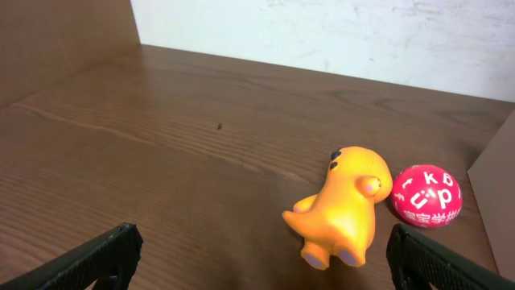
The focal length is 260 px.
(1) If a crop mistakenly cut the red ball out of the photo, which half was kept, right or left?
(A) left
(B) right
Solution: A
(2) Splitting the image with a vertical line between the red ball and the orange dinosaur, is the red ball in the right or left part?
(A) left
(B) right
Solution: B
